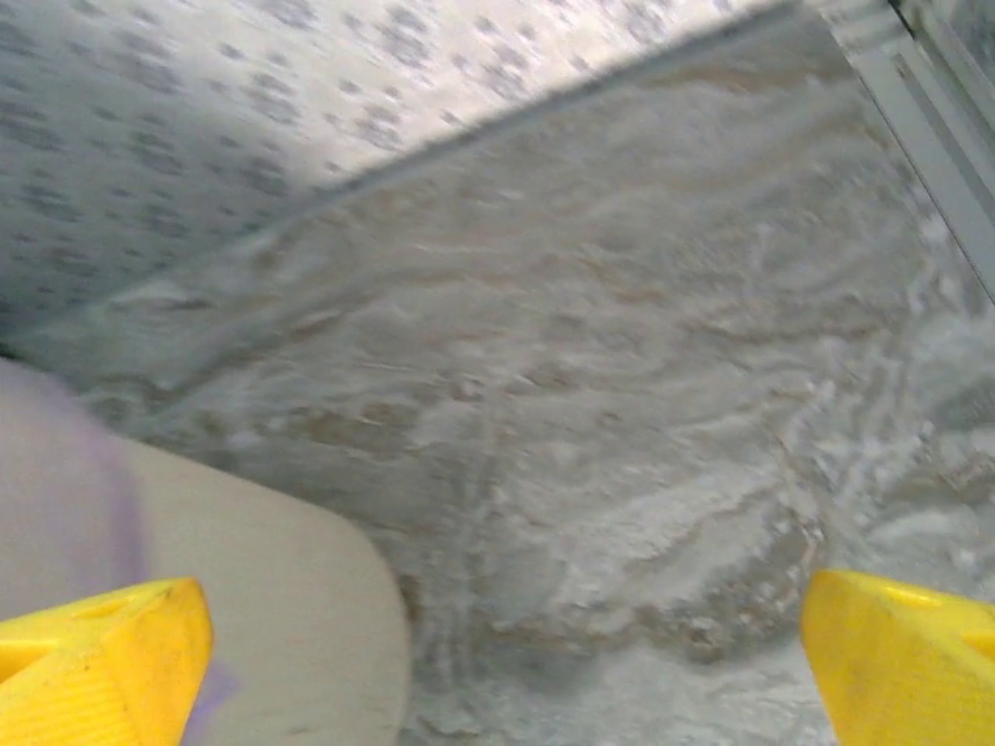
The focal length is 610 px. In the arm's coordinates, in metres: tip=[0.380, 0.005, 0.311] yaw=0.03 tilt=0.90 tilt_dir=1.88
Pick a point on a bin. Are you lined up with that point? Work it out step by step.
Bin: pixel (233, 608)
Where the gripper would land, going straight down: (673, 625)
Offset right in the picture ≈ -0.164 m
Offset up in the picture ≈ 0.007 m
Picture right, in the arm's axes = (cos(yaw), sin(yaw)) = (cos(0.03), sin(0.03)) = (1.000, 0.030)
Picture up, in the arm's axes = (-sin(yaw), cos(yaw)) = (-0.030, 1.000)
Move = offset right × picture right + offset up × picture up = -0.164 × (1.000, 0.030) + 0.007 × (-0.030, 1.000) = (-0.164, 0.002) m
New position = tip + move = (0.380, 0.005) + (-0.164, 0.002) = (0.216, 0.007) m
Length of the move = √((-0.164)² + 0.002²) = 0.164 m
Lined up (within 0.02 m)? 0.164 ≥ 0.02, so no
